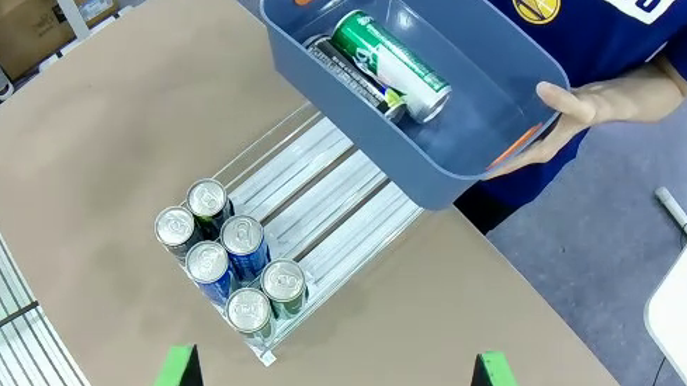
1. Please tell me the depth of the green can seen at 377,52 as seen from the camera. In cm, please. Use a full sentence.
The green can seen at 377,52 appears at a camera distance of 48.9cm.
